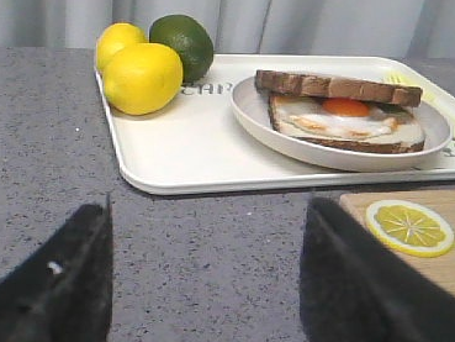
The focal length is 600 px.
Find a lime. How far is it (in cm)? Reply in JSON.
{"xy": [186, 41], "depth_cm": 60.8}
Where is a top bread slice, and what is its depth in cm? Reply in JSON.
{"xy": [336, 87], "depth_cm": 51.8}
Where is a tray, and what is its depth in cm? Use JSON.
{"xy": [178, 152], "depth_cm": 50.6}
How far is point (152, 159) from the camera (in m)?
0.490
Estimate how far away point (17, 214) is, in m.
0.409
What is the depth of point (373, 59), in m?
0.751
